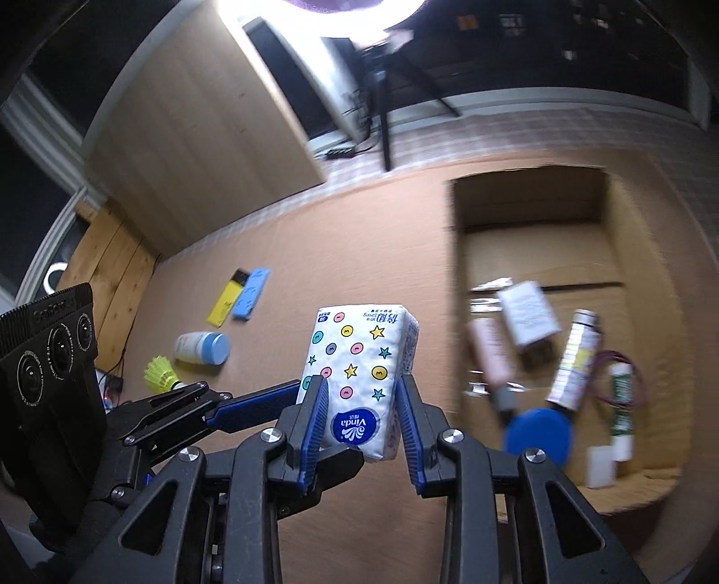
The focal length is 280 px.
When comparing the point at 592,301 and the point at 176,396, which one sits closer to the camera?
the point at 176,396

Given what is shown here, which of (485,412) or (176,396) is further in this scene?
(485,412)

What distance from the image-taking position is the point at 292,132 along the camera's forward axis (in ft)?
1.18

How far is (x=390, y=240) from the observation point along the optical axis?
0.30m

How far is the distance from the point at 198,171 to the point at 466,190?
0.49 meters

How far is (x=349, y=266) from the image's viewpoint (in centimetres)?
31.4

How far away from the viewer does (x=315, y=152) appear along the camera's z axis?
0.50 meters

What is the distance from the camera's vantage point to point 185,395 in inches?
5.20

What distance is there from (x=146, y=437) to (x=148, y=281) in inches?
31.09

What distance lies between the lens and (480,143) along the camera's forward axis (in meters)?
0.32

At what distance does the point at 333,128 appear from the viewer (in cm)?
47.5

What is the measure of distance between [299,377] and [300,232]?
0.22 meters

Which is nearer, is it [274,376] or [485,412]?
[485,412]

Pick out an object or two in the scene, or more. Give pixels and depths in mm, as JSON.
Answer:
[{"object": "yellow card", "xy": [225, 301], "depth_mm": 398}, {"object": "white tissue pack", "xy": [360, 360], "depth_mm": 131}, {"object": "open cardboard box", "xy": [535, 243], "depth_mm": 219}, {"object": "blue block", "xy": [250, 294], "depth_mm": 365}, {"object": "blue round lid", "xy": [537, 434], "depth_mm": 142}, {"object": "blue-capped bottle", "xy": [202, 348], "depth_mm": 327}]

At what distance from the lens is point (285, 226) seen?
1.363ft

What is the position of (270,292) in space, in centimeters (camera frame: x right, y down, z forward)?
(-12.0, -2.6, 35.7)

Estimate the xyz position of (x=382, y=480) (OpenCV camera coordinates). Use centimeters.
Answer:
(1.8, 13.7, 19.5)

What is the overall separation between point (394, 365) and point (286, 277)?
0.27 m
